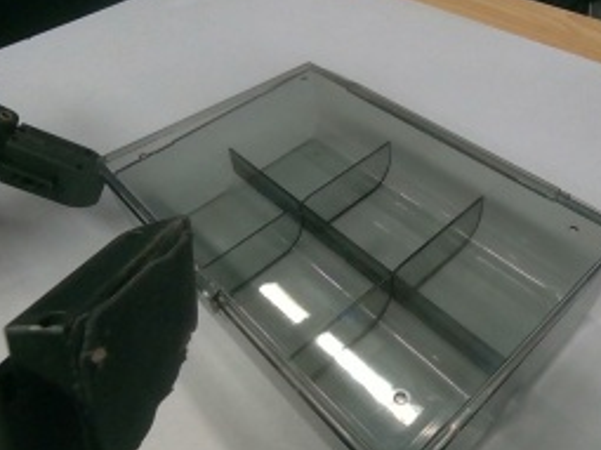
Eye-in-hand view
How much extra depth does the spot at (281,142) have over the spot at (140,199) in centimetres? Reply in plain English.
The gap is 6.4 centimeters.

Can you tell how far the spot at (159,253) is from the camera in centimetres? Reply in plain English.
About 7.9 centimeters.

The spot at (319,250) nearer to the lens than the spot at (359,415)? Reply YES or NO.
NO.

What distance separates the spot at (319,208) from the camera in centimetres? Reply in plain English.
25.1 centimeters from the camera.

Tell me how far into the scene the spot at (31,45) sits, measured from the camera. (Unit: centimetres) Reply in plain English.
Depth: 44.9 centimeters.

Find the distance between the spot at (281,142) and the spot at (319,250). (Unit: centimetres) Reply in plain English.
Somewhere around 7.9 centimeters.

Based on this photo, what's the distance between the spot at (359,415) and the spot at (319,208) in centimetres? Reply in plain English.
It's about 10.1 centimeters.

